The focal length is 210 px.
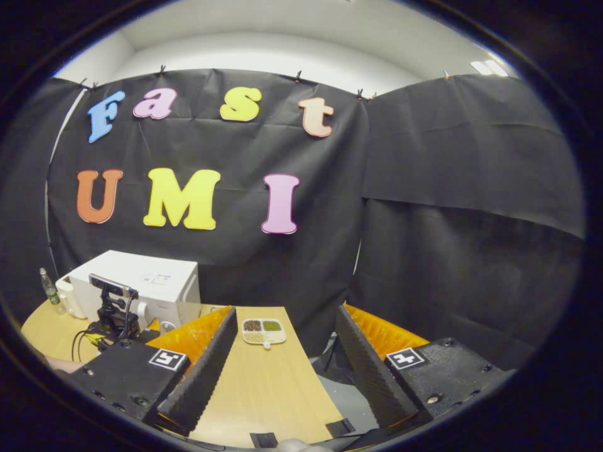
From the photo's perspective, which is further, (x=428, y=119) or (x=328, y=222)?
(x=328, y=222)

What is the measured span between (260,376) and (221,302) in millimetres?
556

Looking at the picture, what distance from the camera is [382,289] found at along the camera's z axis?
35.55 inches

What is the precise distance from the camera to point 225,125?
32.27 inches

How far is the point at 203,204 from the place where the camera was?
84.5 cm

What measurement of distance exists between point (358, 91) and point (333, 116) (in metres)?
0.357

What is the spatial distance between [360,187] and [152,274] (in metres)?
1.064

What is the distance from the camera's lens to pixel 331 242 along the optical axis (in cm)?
104.7

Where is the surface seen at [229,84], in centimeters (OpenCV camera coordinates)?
(-34.9, -86.2, 75.8)

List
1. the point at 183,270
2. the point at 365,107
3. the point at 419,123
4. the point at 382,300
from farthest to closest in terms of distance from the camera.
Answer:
the point at 365,107 > the point at 382,300 > the point at 419,123 > the point at 183,270

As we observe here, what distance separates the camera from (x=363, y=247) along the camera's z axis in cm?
106.9

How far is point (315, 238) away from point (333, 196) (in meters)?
0.265

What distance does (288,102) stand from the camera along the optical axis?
901mm

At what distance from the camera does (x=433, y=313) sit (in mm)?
610

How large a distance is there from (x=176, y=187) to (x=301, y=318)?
3.407 ft

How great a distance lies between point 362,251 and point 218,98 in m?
1.207

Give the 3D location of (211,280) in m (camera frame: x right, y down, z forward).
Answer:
(-0.422, 0.298, 0.858)

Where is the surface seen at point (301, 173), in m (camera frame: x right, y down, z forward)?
(0.005, -0.288, 0.948)

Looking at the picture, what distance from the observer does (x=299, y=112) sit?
92.6 centimetres

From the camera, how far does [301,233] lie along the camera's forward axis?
99.0cm

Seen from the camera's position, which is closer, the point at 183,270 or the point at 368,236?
the point at 183,270

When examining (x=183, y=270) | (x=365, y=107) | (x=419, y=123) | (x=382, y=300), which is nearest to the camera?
(x=183, y=270)

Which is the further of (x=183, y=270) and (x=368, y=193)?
(x=368, y=193)
